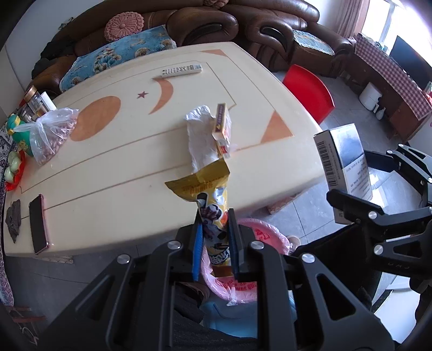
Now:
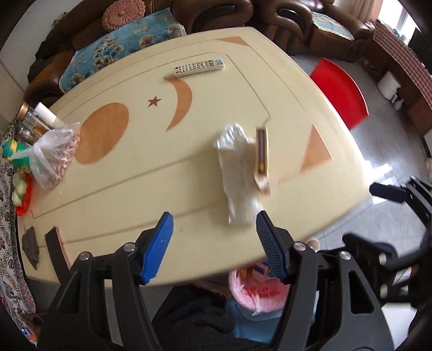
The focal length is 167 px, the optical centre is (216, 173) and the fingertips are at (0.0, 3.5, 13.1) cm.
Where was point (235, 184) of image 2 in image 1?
[199, 147]
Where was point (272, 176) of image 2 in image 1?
[232, 144]
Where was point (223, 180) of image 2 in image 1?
[189, 143]
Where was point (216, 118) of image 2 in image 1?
[190, 105]
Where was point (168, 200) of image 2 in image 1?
[143, 163]
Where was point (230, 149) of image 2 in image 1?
[196, 120]
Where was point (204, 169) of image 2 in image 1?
[175, 139]
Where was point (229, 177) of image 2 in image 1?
[194, 140]
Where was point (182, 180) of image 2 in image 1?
[157, 147]
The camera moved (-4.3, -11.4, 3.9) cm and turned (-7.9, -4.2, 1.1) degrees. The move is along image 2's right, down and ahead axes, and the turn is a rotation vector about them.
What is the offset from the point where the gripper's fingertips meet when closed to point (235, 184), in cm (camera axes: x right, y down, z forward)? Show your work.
Match in image 1: (199, 147)
Lens distortion: small
Corrected for the turn = (199, 147) rotated by (7.9, 4.2, -1.1) degrees = (210, 123)
Shift in y = 123 - 184 = -61 px
Pixels from centre = 123 - 173 = -50 px
Depth = (focal length * move down - pixels from centre * move ahead) / shift = (167 * (-11.4) - (-50) * 3.9) / (-61) = (-1903.8 - (-195)) / (-61) = -1708.8 / (-61) = 28.0 cm
Right of the camera: about 3.3 cm
Down from the camera: about 1.7 cm
From the fingertips = (right, down, depth) - fingertips = (3.3, 1.7, 28.0) - (0.0, 3.5, 13.1) = (3.3, -1.8, 14.9) cm
Between the fingers? no
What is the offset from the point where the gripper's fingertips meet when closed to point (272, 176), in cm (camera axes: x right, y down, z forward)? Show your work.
Match in image 1: (232, 144)
Lens distortion: small
Corrected for the turn = (232, 144) rotated by (7.9, 4.2, -1.1) degrees = (244, 119)
Shift in y = 119 - 176 = -57 px
Pixels from centre = 119 - 173 = -54 px
Depth = (focal length * move down - pixels from centre * move ahead) / shift = (167 * (-11.4) - (-54) * 3.9) / (-57) = (-1903.8 - (-210.6)) / (-57) = -1693.2 / (-57) = 29.7 cm
Right of the camera: about 10.4 cm
Down from the camera: about 0.5 cm
From the fingertips = (right, down, depth) - fingertips = (10.4, 0.5, 29.7) - (0.0, 3.5, 13.1) = (10.4, -3.0, 16.6) cm
Between the fingers? no
